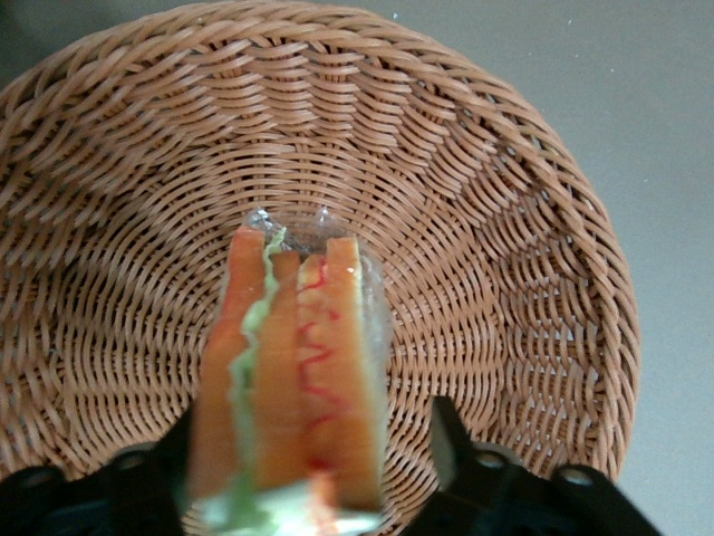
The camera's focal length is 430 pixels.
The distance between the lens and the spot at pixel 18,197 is 16.3 cm.
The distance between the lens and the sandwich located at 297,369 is 11.8 cm.
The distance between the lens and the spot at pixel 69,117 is 15.4 cm.
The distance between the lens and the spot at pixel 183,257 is 19.6 cm.
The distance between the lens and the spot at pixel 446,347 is 21.1 cm.
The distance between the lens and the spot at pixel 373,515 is 11.2 cm.
